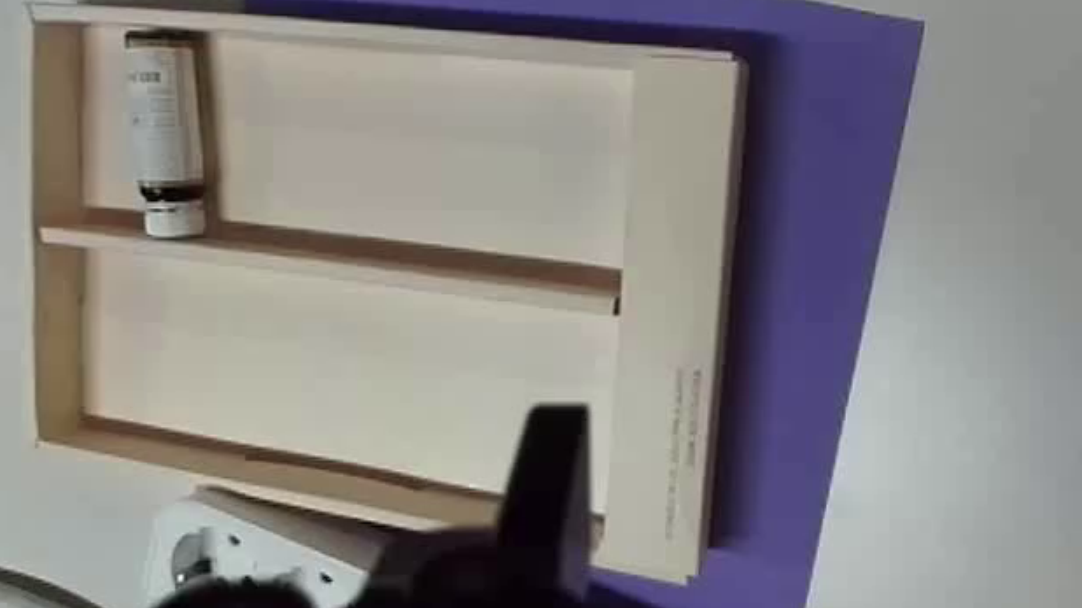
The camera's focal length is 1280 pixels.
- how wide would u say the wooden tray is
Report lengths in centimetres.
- 18.3 centimetres
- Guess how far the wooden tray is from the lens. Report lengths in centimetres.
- 48.3 centimetres
